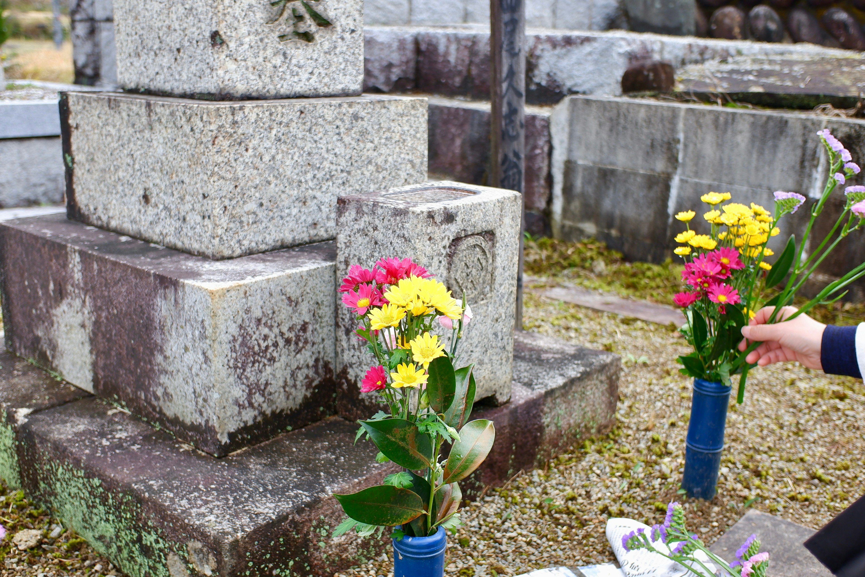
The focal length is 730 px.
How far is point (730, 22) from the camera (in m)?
6.102
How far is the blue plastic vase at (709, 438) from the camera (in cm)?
221.1
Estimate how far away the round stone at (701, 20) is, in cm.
618.8
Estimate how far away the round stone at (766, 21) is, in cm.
603.9
